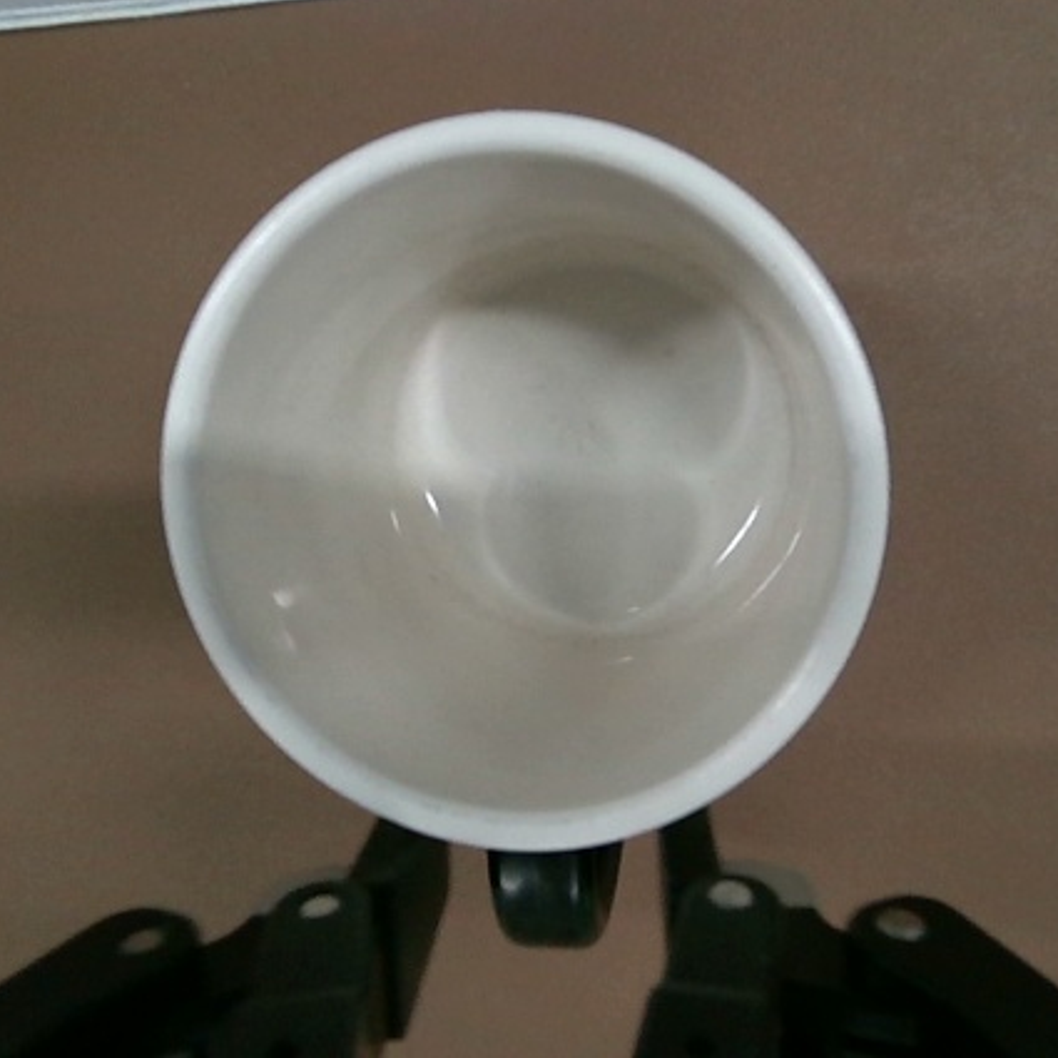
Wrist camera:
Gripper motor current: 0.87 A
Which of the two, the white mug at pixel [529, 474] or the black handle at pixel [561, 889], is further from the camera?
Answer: white mug
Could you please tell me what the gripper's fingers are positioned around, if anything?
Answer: The mug's dark handle
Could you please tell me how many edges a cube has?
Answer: A cube has twelve edges.
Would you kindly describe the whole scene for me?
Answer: A mug with a white rim and pale interior is seen from above on a plain brown surface. Its dark handle points toward the bottom of the photo, between the two black fingers of a gripper. A strip of something pale shows at the top left corner.
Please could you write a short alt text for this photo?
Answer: Top-down view of an empty white-rimmed mug on a brown surface, with a black gripper on either side of its handle.
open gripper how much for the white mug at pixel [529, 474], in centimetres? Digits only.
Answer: 9.1
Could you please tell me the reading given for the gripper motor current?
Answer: 0.87 A
